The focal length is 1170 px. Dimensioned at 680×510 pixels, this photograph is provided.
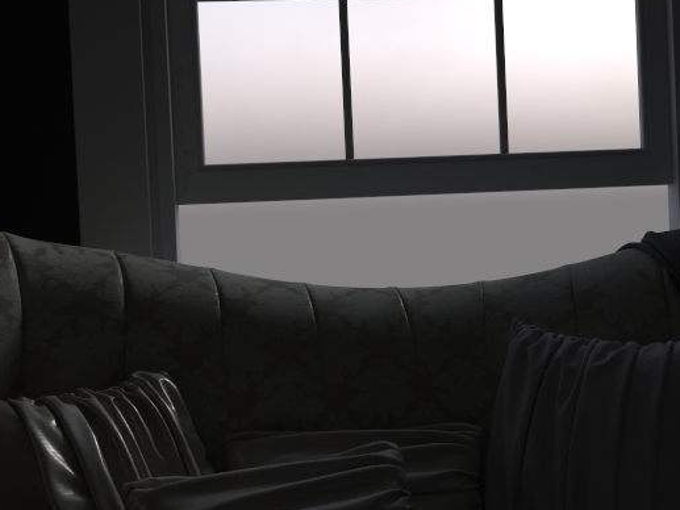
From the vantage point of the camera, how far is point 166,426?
2306 millimetres

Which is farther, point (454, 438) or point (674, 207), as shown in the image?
point (674, 207)

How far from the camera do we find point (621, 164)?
3185mm

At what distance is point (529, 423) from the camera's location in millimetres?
2360

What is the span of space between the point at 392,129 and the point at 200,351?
0.97 meters

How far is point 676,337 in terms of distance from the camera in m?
2.54

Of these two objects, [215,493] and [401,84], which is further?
[401,84]

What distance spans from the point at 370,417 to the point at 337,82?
1055 mm

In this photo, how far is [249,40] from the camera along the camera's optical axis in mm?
3172

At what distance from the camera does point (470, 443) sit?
95.1 inches

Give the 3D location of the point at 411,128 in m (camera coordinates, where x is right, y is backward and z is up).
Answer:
(0.20, -3.19, 0.35)

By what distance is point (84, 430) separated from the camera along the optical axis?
221 cm

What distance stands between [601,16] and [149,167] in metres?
1.30

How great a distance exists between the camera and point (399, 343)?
2577mm

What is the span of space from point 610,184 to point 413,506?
4.38 ft

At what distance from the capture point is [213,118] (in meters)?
3.18

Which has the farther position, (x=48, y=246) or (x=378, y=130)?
(x=378, y=130)

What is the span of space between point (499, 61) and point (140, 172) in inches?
39.9

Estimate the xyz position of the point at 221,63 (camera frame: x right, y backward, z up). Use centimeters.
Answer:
(-32, -317, 52)

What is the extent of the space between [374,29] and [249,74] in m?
0.36

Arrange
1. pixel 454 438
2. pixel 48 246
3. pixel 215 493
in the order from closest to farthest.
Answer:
pixel 215 493 → pixel 454 438 → pixel 48 246

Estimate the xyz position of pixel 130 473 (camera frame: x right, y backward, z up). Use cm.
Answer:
(-38, -218, -40)

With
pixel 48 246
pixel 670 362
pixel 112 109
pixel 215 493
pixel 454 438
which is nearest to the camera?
pixel 215 493
